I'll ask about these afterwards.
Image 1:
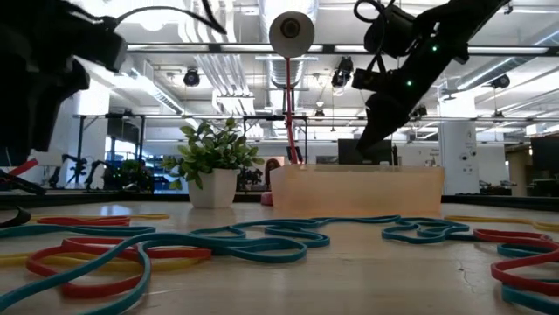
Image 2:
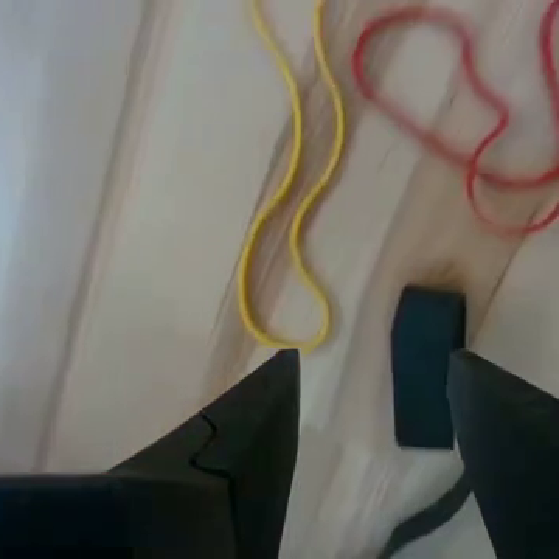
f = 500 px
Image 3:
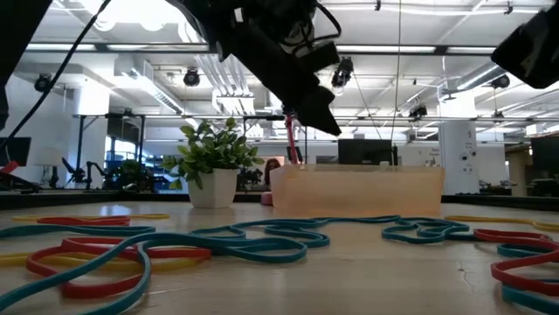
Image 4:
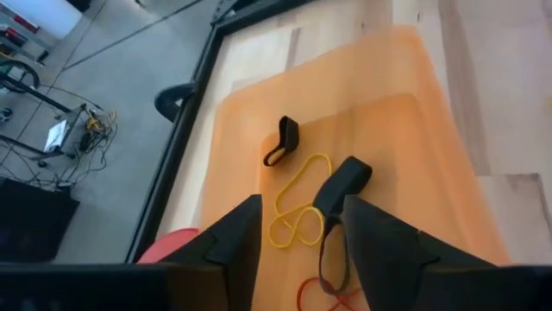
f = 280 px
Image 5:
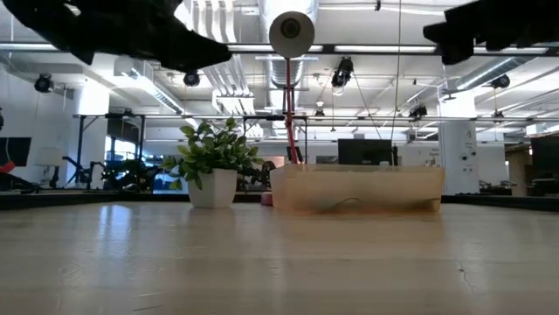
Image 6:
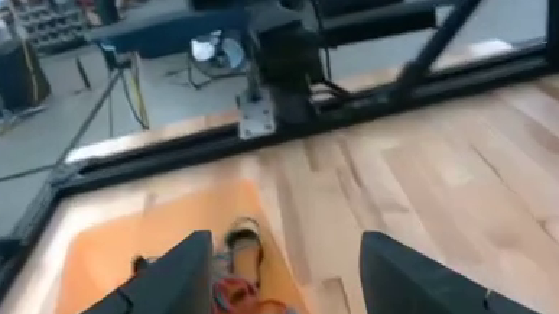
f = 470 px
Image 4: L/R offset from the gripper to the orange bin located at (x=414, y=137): Right by 103 mm.
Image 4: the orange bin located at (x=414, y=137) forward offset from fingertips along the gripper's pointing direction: 129 mm.
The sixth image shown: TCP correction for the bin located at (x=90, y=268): Left by 166 mm / down by 196 mm.
